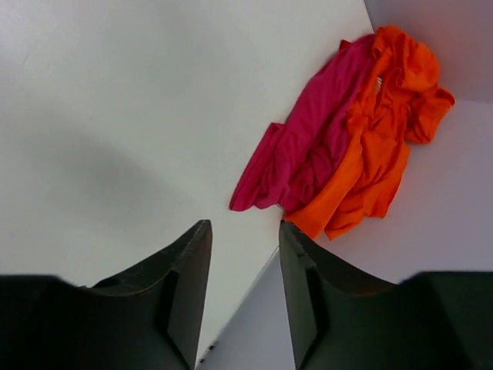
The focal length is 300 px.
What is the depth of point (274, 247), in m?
0.565
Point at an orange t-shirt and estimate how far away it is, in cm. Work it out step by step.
Position in the image: (399, 107)
Endpoints: (330, 238), (425, 47)
Size in pixels = sqrt((425 - 330)**2 + (238 - 47)**2) = 213 px
Actual size ~ 36.1 cm
Depth = focal length * actual size / size in pixels = 300 * 36.1 / 213 = 50.8 cm
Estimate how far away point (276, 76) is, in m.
0.434
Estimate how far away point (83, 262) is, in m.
0.352
